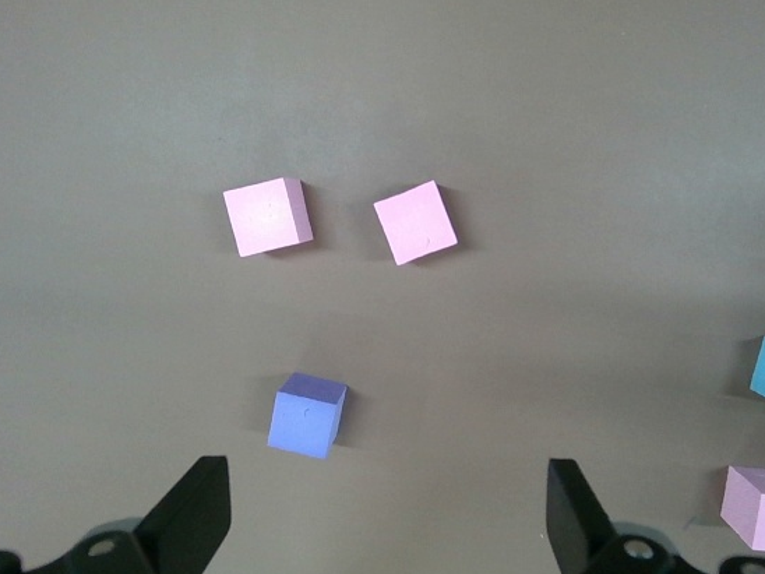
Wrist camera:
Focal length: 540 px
- Width across the pink block at (267, 212), please.
- 2.8 in
- Could you tell me the width of the light blue cube at (307, 411)?
- 2.6 in
- How much is the distance from the pink block at (267, 212) to the light blue cube at (307, 411)?
- 7.7 in
- Work out how far the light blue cube at (307, 411) is from the camera's viewpoint.
- 21.0 in
- At what distance from the camera does the pink block at (267, 212) appear?
- 19.9 in
